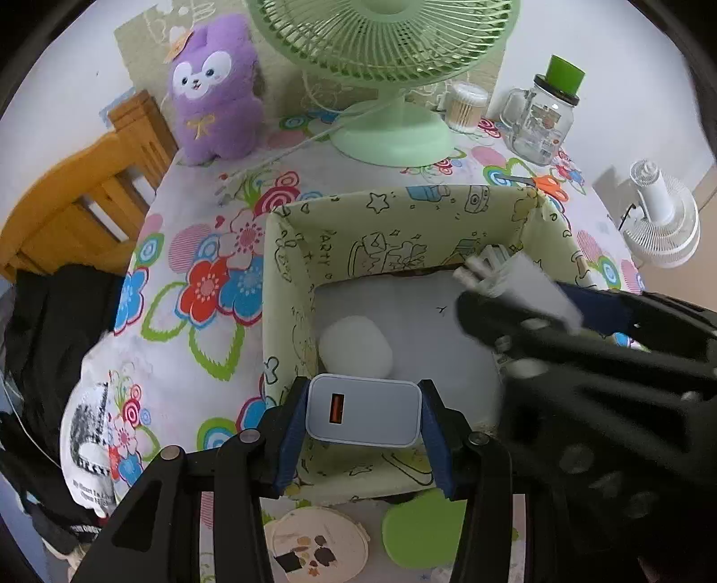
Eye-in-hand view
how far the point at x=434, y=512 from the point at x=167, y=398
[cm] 24.7 centimeters
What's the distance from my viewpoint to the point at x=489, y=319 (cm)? 9.2 centimeters
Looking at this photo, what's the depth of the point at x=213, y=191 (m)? 0.293 meters
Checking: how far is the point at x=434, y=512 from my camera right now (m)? 0.163 meters
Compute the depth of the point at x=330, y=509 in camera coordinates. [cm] 17.0 centimeters
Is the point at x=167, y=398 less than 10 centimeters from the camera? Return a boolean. false
